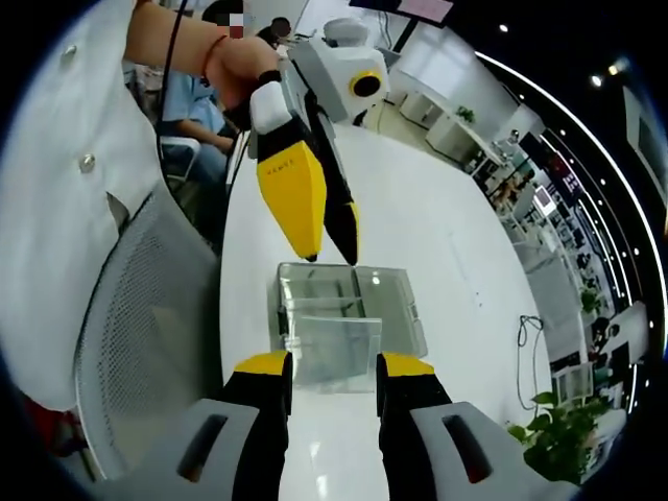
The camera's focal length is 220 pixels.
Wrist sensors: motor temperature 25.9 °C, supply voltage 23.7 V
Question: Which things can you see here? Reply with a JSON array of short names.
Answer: ["white table", "clear plastic box", "yellow-tipped gripper jaws", "second hand-held gripper", "person's hand and arm", "mesh-backed chair", "green plants", "black cable", "ceiling lights"]

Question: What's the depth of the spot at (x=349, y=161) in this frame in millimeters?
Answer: Around 578 mm.

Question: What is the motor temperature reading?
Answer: 25.9 °C

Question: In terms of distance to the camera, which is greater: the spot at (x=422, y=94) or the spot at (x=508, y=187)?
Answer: The spot at (x=422, y=94) is the farther one.

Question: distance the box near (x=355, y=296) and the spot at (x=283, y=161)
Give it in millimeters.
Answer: Looks like 262 mm.

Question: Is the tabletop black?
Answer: No, it's white.

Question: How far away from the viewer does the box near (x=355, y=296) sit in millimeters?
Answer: The camera is 323 mm from the box near (x=355, y=296).

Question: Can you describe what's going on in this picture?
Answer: In a fisheye view of an office, yellow-tipped gripper jaws face a clear plastic container on a white table while a person's hand holds another yellow-tipped gripper above it.

